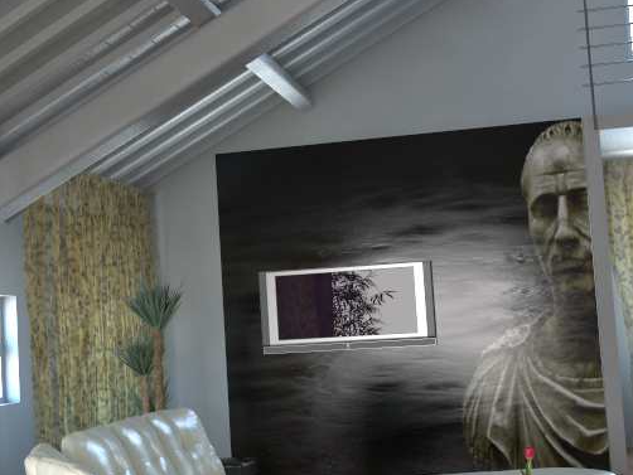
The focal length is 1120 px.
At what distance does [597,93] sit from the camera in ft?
32.8

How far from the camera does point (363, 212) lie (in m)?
8.65

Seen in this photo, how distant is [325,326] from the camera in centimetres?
860

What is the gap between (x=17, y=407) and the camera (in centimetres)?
952

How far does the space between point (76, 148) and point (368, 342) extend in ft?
8.78

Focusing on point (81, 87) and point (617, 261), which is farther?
point (617, 261)

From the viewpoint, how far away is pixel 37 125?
8126mm

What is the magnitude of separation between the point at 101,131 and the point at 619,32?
4.97 m

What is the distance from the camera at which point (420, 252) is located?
336 inches

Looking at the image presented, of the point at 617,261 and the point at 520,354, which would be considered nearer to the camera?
the point at 520,354

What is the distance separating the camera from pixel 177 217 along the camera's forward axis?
10.7 metres

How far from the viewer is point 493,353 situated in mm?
8377

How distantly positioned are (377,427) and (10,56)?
12.7 ft

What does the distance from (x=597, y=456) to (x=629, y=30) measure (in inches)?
157

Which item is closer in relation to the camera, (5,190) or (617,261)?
(5,190)

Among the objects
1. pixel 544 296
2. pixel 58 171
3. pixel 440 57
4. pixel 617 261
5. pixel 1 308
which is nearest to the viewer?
pixel 58 171

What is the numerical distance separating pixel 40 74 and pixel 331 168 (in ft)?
8.09

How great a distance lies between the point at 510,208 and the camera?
8.42 metres

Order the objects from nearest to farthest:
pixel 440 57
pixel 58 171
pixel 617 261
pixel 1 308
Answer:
1. pixel 58 171
2. pixel 1 308
3. pixel 440 57
4. pixel 617 261

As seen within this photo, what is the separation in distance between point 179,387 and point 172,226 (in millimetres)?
1545

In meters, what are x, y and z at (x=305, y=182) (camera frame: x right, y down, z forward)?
(-0.09, -0.43, 8.76)

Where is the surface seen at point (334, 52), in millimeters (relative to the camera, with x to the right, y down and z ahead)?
(160, -1654, 9996)

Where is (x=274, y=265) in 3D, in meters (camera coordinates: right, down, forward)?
(-0.33, 0.22, 8.76)
